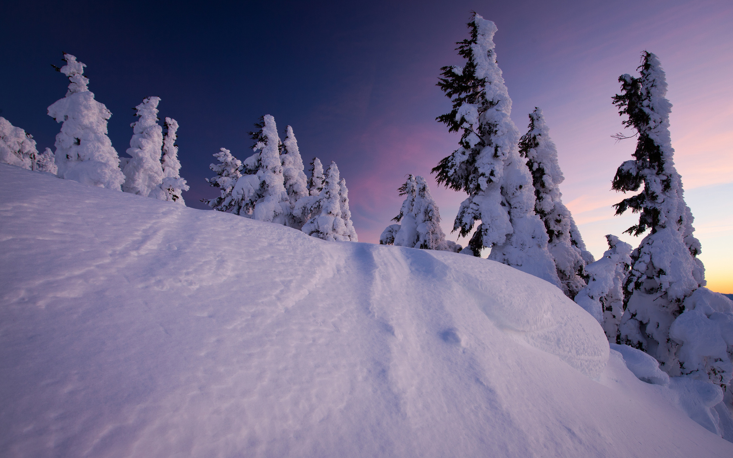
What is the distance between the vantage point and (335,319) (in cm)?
245

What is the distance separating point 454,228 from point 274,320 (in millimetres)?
8616

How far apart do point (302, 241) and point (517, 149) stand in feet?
30.9

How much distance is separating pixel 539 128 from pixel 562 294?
1126 cm

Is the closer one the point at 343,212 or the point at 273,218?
the point at 273,218

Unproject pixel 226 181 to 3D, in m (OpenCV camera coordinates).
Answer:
(-12.76, -4.36, 22.20)

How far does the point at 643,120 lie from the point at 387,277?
38.5ft

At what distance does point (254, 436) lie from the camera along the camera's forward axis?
141 centimetres

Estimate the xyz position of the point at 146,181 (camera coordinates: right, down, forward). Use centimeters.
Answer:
(-1598, -348, 1772)

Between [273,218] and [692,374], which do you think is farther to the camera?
[273,218]

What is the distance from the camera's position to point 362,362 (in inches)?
83.6

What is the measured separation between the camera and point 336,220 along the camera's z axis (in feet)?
53.1

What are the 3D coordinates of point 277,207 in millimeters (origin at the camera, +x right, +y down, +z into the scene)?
(-5716, -1408, 15648)

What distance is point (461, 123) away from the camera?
942 centimetres

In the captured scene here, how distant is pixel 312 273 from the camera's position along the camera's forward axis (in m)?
2.91

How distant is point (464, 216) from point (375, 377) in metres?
8.22

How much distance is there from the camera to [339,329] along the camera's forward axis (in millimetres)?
2350

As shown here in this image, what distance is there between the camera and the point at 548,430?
213 centimetres

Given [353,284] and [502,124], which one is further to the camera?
[502,124]

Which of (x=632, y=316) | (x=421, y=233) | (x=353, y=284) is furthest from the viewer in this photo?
(x=421, y=233)

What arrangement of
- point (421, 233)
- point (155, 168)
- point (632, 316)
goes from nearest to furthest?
point (632, 316)
point (421, 233)
point (155, 168)

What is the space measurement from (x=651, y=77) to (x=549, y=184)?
4561 millimetres

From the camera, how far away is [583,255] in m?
12.7
